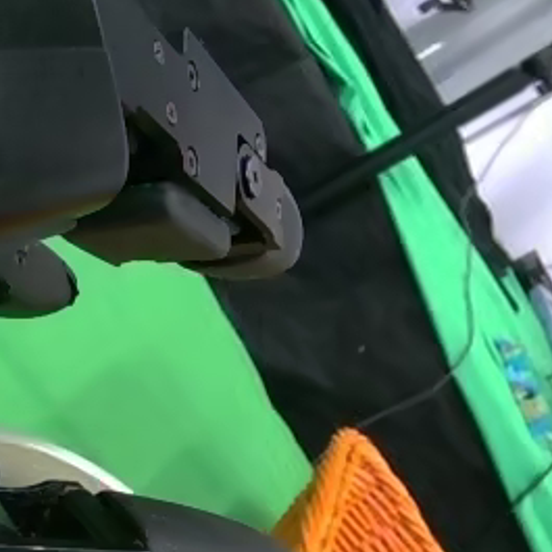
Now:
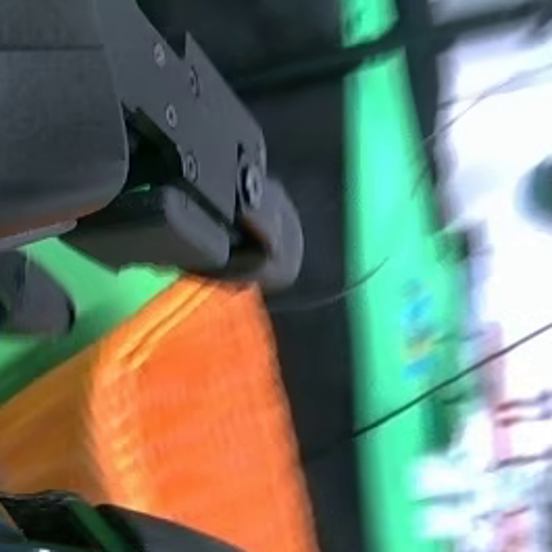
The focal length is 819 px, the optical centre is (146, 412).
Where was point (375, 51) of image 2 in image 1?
[396, 151]
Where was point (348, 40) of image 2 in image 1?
[366, 149]
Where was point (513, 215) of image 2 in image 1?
out of view
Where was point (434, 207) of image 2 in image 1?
[492, 259]
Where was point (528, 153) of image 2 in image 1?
out of view
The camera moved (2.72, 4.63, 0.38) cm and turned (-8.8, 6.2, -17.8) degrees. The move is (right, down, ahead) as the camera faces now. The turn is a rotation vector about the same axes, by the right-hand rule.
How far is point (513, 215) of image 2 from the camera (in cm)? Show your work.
In image 1: out of view, so can't triangulate
Depth ≈ 187.6 cm
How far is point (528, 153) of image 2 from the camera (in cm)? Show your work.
In image 1: out of view, so can't triangulate
Depth ≈ 179.0 cm
